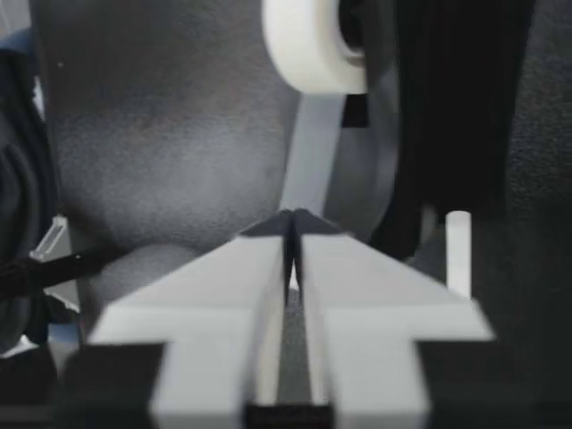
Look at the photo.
Input: State how much farther from the camera the point at column 76, row 166 is than the point at column 210, row 196. (in inches)
Output: About 3.3 inches
Input: What distance separates the point at column 458, row 237 from the camera? (in inches)
Output: About 8.5 inches
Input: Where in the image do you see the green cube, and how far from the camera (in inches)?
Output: Green cube not visible
